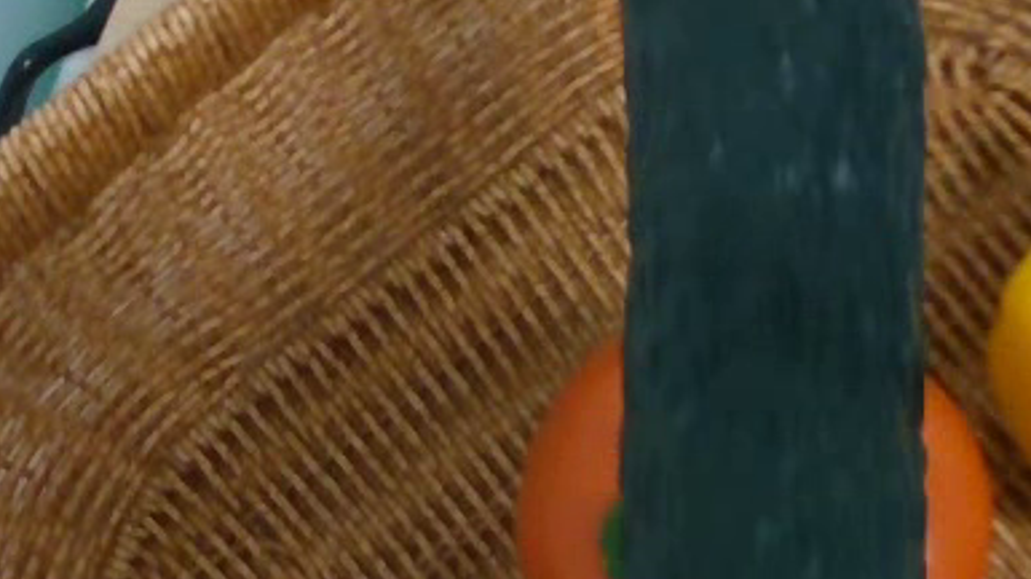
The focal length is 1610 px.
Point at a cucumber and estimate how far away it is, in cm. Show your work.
Position in the image: (772, 454)
Edge pixels: (627, 393), (919, 385)
Size in pixels = √((919 - 627)² + (393 - 385)²) = 292 px
Real size ≈ 2.9 cm
Distance from the camera = focal length · real size / size in pixels = 1610 · 2.9 / 292 = 16.0 cm
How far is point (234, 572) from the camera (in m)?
0.36
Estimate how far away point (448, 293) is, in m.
0.36
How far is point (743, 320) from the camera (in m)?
0.16
